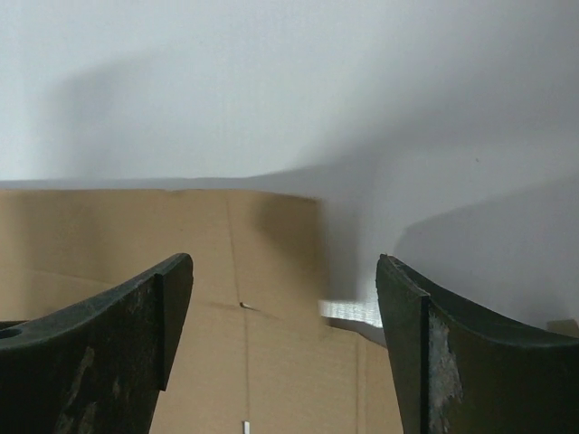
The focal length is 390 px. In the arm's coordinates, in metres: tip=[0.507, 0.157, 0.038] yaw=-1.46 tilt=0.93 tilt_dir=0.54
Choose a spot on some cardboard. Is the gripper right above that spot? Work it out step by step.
Cardboard: at (134, 235)
Spot straight below the gripper: (314, 255)
Gap right in the image ≈ -0.114 m
Gap up in the image ≈ 0.005 m
Image right, in the arm's axes = (cos(yaw), sin(yaw)) = (cos(-1.46), sin(-1.46)) = (0.111, -0.994)
Image up, in the arm's axes = (-sin(yaw), cos(yaw)) = (0.994, 0.111)
Move = gap right × image right + gap up × image up = -0.114 × (0.111, -0.994) + 0.005 × (0.994, 0.111) = (-0.008, 0.114) m
Goal = tip + move = (0.507, 0.157) + (-0.008, 0.114) = (0.499, 0.271) m
Length of the move = √((-0.008)² + 0.114²) = 0.114 m
Lined up (within 0.02 m)? 0.114 ≥ 0.02, so no
